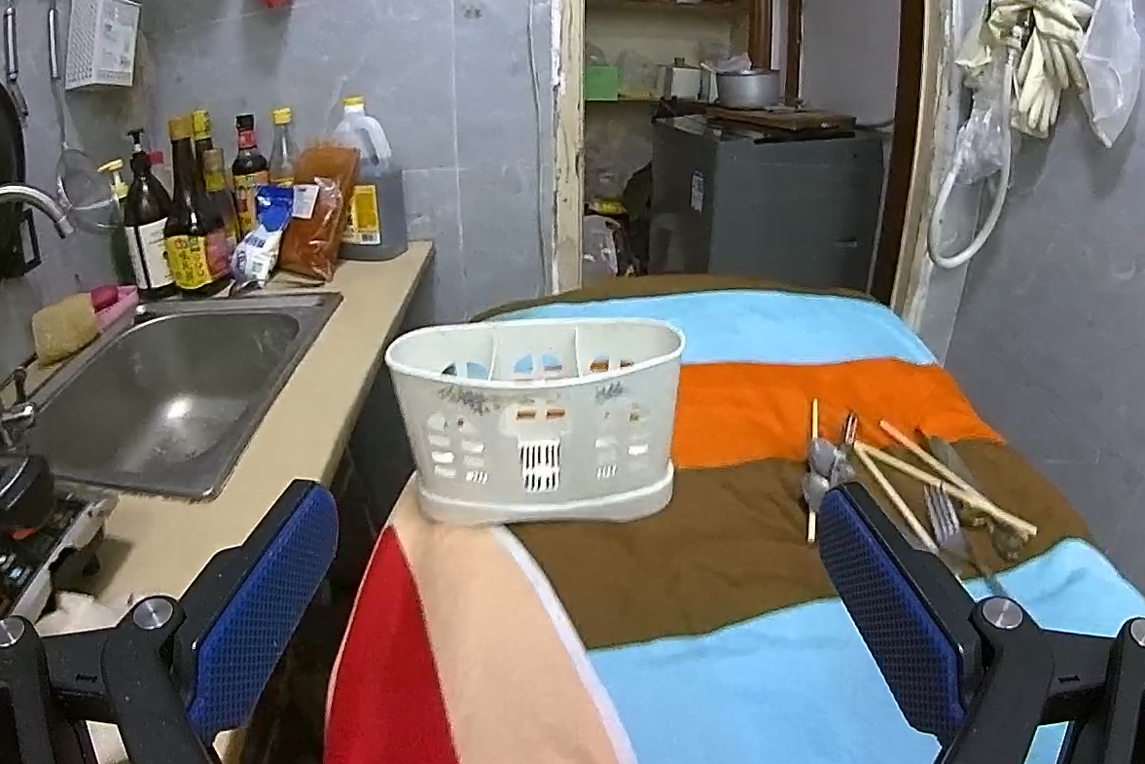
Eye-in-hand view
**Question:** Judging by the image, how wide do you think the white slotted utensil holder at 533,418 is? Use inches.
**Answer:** ~6.9 in.

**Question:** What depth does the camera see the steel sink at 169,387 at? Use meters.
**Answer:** ~0.719 m.

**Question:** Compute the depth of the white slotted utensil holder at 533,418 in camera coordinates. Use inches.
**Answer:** ~13.9 in.

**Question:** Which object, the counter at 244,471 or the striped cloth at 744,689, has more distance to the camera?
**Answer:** The counter.

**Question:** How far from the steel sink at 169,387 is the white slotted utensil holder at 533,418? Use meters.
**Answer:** ~0.675 m.

